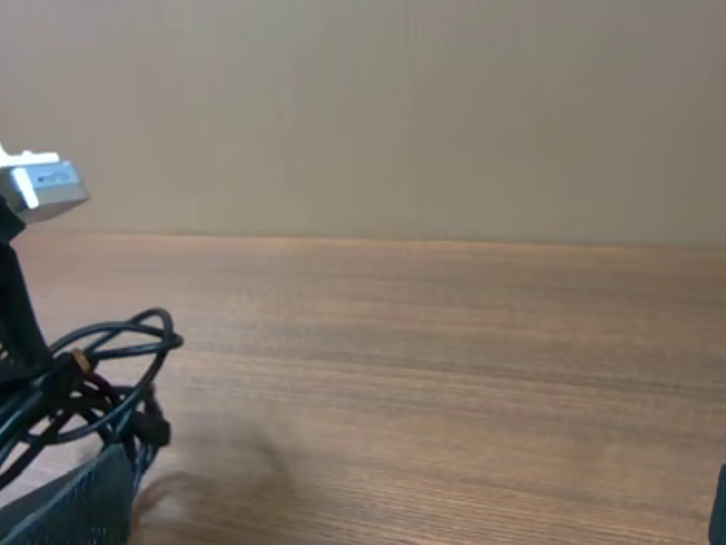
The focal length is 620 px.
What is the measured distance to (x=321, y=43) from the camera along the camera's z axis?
0.613 metres

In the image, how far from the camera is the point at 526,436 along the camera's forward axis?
369 mm

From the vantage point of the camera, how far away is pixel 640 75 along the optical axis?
51.6 centimetres

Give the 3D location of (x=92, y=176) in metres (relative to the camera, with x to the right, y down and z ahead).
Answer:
(-0.329, -0.118, 0.799)

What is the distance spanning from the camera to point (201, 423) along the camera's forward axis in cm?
43.1

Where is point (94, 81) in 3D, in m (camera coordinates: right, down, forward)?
(-0.301, -0.217, 0.732)

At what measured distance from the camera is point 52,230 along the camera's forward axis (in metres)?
0.863

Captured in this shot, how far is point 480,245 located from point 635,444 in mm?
312

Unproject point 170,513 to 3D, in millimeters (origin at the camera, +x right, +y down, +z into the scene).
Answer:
(-106, 135, 361)

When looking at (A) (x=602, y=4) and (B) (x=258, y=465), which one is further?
(A) (x=602, y=4)

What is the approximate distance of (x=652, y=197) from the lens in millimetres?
559

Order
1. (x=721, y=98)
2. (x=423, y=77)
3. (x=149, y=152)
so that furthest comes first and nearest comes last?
(x=149, y=152) > (x=423, y=77) > (x=721, y=98)

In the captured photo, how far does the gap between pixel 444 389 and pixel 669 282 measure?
235 millimetres

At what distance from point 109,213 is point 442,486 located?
62.4 centimetres

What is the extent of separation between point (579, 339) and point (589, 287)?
0.273ft

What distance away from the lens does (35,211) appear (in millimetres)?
351

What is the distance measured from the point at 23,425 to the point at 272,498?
13.2 cm

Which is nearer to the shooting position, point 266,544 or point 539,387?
point 266,544

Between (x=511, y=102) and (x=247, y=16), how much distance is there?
0.909 feet

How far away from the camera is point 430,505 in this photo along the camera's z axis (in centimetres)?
33.3

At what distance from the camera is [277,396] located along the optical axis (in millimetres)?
447

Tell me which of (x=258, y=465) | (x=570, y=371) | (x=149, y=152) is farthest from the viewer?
(x=149, y=152)

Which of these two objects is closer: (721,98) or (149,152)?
(721,98)
